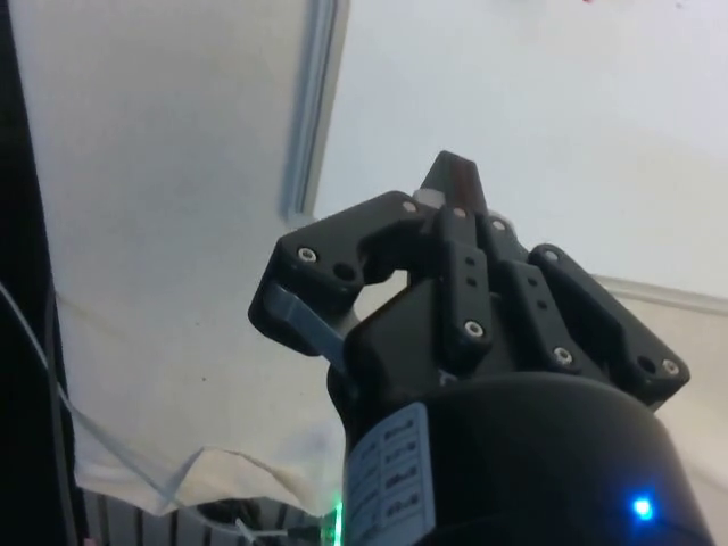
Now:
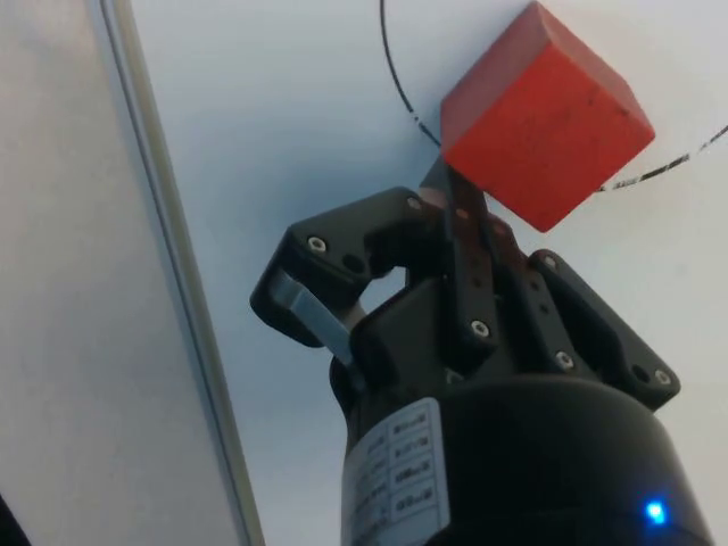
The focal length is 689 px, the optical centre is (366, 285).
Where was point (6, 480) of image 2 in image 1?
out of view
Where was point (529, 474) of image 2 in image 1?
on the gripper
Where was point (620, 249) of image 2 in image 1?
out of view
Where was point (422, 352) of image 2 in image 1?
moved
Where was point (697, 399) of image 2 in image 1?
out of view
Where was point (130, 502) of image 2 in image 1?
[158, 21]
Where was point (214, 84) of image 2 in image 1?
out of view
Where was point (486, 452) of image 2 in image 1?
on the gripper
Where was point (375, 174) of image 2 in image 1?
out of view
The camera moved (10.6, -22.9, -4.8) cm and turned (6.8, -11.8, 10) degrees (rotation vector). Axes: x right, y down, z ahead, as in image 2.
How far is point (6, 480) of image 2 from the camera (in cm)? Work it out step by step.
In image 1: out of view, so can't triangulate
Depth by eye: about 45.9 cm
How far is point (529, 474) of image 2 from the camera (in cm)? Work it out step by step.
In image 1: it moves with the camera, so can't triangulate
Depth by eye: about 10.2 cm
